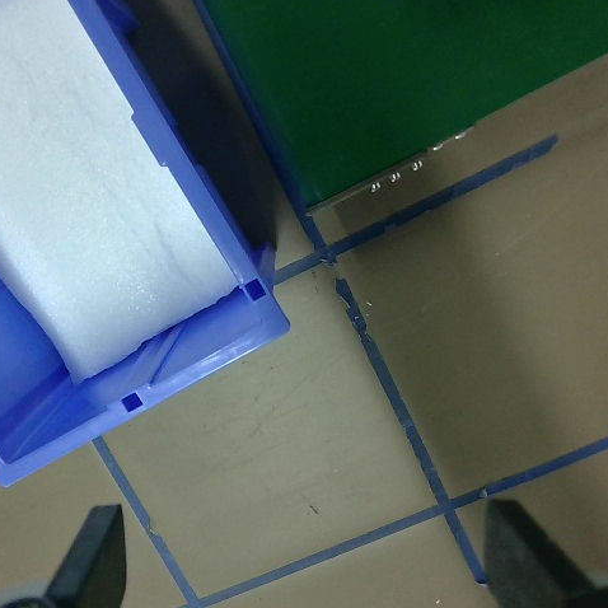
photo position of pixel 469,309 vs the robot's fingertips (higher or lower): higher
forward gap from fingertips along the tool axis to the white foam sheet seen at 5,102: 262 millimetres
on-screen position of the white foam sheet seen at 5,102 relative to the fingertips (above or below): above
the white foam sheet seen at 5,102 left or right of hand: left
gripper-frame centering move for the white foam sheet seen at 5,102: 184 millimetres to the left / 168 millimetres up
